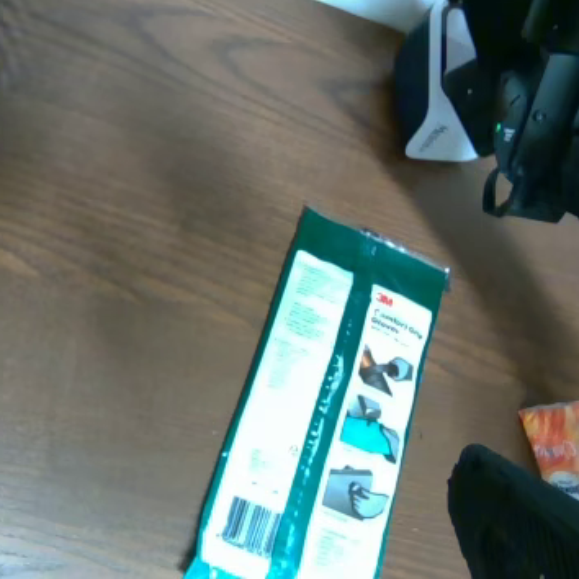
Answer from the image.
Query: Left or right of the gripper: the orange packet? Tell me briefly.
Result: For the orange packet, it's right.
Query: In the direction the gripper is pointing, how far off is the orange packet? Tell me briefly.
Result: 25.6 centimetres or so.
